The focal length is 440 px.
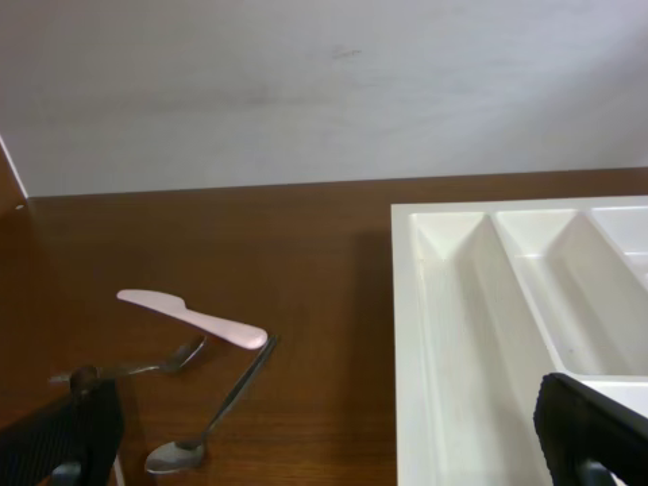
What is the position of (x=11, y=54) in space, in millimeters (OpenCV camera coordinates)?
(-411, -248, 579)

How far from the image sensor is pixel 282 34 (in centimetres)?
53.2

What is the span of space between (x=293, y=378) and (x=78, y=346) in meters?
0.20

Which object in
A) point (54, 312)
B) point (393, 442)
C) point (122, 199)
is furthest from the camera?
point (122, 199)

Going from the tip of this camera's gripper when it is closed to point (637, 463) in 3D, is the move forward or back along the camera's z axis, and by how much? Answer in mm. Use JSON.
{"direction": "back", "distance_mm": 31}

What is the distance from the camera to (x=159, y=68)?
567mm

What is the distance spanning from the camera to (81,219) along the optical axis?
1.968 feet

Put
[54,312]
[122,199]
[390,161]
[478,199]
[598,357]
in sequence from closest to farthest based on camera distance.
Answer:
[598,357] → [54,312] → [478,199] → [390,161] → [122,199]

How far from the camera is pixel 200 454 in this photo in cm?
27.0

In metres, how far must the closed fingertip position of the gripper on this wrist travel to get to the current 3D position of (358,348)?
0.25

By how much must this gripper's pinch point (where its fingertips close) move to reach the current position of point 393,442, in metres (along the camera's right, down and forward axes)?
(0.042, 0.089, 0.173)

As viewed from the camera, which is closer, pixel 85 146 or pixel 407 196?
pixel 407 196

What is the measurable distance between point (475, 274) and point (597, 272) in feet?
0.32

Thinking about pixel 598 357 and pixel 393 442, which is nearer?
pixel 393 442

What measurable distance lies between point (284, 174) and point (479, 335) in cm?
37.6

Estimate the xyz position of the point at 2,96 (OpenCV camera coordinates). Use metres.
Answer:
(-0.445, -0.203, 0.609)

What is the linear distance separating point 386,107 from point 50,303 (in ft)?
1.45

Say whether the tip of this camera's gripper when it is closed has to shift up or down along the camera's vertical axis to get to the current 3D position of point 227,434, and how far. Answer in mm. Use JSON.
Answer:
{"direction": "down", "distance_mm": 91}

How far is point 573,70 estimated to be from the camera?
0.52 metres

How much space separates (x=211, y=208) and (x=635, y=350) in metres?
0.48

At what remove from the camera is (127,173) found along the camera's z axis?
648 mm

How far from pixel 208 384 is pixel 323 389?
0.283ft

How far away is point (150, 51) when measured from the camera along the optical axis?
55.8 cm

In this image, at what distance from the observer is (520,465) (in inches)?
9.72

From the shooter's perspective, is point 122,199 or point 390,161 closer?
point 390,161

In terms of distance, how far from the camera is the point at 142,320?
397 mm

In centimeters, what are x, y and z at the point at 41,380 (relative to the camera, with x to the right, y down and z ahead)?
(-22.3, 10.8, 34.7)
